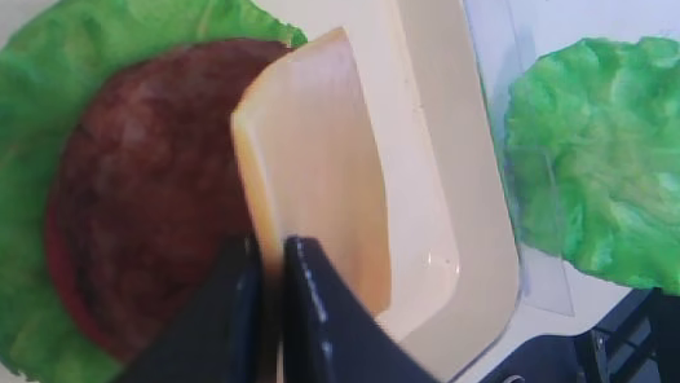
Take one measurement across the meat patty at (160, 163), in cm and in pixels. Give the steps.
Physical size ≈ 8.2 cm
Edges: (122, 358), (184, 47)
Apparent size = √((184 − 122)² + (358 − 47)²) = 317 px
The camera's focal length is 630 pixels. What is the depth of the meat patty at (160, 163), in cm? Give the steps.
Depth = focal length × physical size ÷ apparent size = 630 × 8.2 ÷ 317 = 16.3 cm
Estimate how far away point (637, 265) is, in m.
0.29
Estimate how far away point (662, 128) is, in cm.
25.6
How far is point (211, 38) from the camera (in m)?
0.18
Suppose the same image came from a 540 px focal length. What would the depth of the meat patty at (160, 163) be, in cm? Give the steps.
Depth = focal length × physical size ÷ apparent size = 540 × 8.2 ÷ 317 = 14.0 cm
